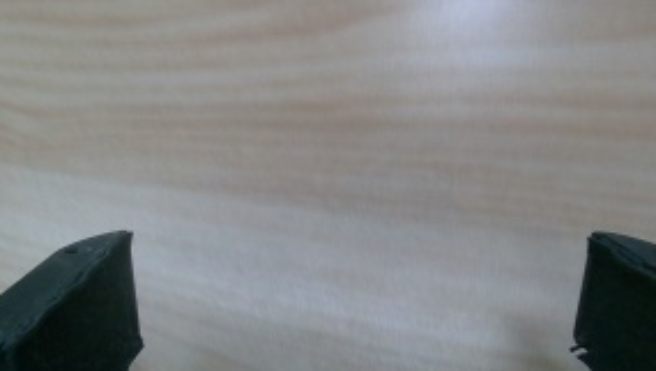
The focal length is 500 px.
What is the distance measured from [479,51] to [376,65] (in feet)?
0.11

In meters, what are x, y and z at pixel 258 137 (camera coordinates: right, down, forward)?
(-0.021, -0.014, 0.152)

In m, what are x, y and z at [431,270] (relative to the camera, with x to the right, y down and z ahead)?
(0.027, 0.022, 0.130)

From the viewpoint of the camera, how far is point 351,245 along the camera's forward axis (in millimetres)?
135

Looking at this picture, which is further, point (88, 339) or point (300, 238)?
point (300, 238)

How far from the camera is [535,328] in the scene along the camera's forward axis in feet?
0.40

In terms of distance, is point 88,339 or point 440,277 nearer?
point 88,339

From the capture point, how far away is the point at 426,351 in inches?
4.71

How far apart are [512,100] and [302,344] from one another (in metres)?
0.10

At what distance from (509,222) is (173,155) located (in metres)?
0.10

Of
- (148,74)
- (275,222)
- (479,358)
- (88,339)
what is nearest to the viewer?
(88,339)

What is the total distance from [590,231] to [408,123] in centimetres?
5.8

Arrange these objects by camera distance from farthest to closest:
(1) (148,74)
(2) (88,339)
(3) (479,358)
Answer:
1. (1) (148,74)
2. (3) (479,358)
3. (2) (88,339)

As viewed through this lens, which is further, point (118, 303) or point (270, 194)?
point (270, 194)

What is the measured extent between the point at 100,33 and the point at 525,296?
0.517 feet

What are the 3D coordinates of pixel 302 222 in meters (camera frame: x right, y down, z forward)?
(-0.007, 0.010, 0.139)

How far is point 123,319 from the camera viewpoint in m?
0.09

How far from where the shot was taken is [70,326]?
2.77 inches

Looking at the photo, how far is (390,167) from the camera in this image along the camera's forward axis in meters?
0.15

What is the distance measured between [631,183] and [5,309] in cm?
14.9

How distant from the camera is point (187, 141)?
5.95 inches

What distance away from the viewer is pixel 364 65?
165 mm

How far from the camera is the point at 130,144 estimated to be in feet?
0.49
